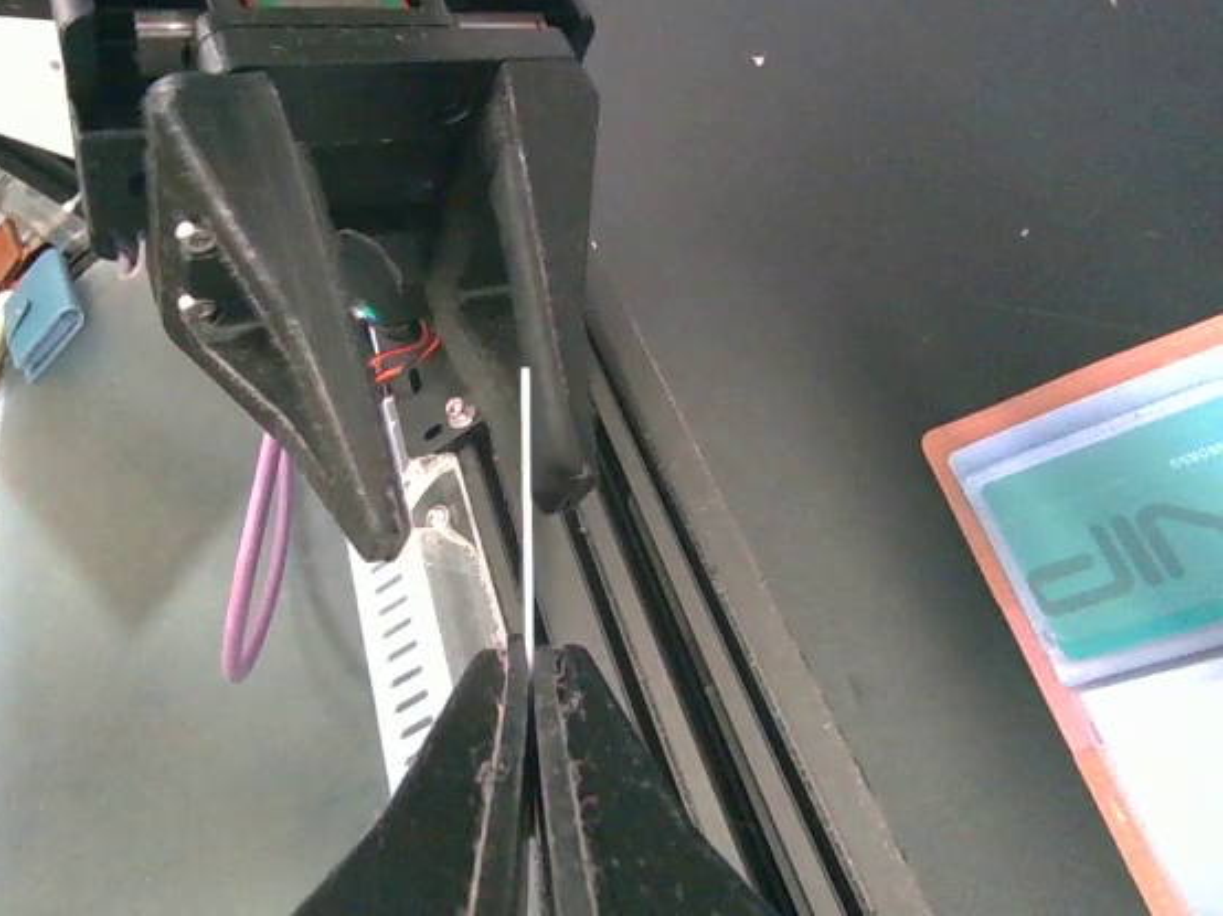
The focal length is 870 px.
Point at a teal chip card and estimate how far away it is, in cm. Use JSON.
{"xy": [1102, 519], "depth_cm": 23.7}
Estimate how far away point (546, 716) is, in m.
0.076
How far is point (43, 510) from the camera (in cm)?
61.5
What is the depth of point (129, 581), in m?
0.516
